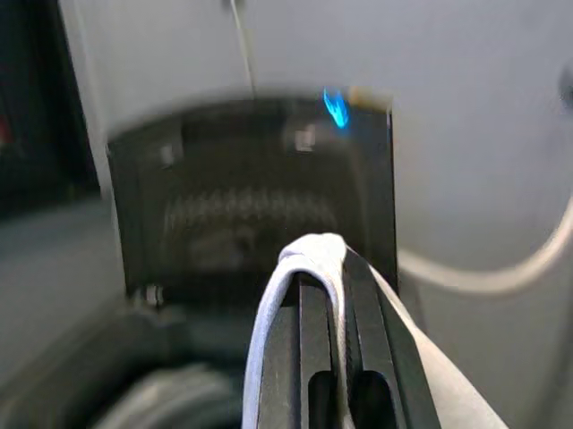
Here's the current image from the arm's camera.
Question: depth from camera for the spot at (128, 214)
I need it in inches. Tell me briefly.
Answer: Around 22.6in.

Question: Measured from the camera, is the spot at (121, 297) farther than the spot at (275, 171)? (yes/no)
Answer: Yes

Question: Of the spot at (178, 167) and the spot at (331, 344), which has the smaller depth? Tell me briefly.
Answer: The spot at (331, 344) is closer to the camera.

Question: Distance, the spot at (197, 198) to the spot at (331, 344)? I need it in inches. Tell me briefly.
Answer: They're about 19.2in apart.

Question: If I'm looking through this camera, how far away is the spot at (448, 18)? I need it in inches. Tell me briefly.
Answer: The spot at (448, 18) sits about 21.4in away.

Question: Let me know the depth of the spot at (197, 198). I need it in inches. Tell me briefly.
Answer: Somewhere near 21.1in.

